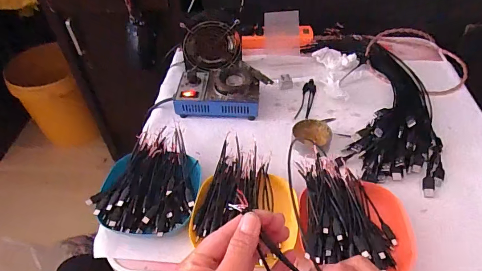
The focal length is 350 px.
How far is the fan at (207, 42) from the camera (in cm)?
71.3
